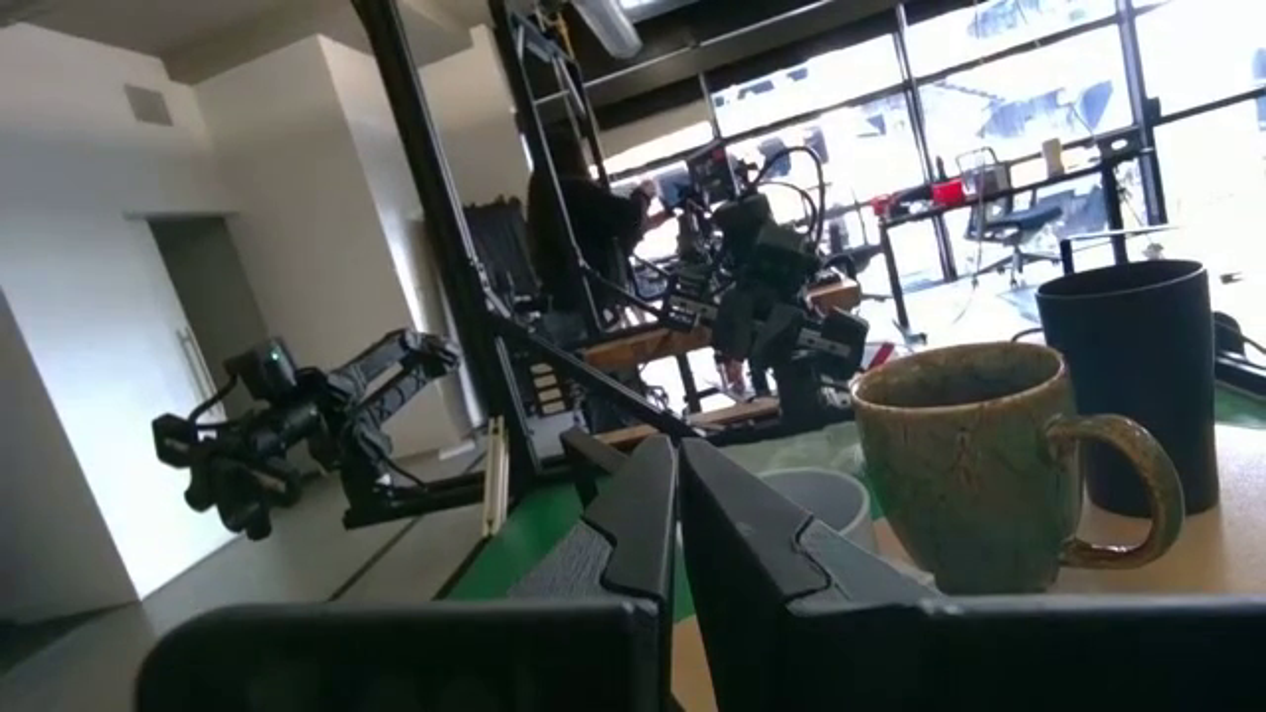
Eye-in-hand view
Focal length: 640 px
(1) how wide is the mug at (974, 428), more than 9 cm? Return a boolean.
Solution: True
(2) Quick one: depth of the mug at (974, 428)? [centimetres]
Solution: 29.5 cm
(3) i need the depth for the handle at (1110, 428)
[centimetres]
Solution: 26.7 cm
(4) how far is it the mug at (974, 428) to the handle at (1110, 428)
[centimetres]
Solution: 5.1 cm
